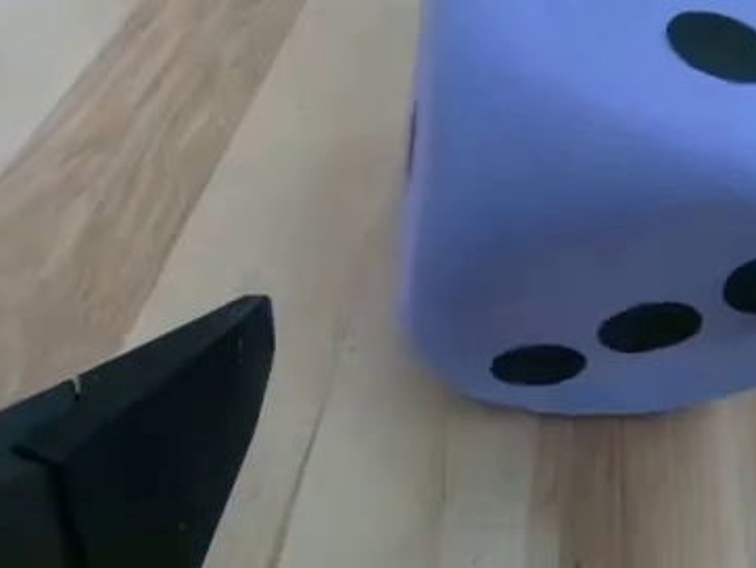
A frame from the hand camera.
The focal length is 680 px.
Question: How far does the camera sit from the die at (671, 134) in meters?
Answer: 0.088 m.

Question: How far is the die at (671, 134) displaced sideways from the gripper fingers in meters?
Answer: 0.017 m to the right.

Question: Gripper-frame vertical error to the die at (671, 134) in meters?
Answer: 0.034 m up.

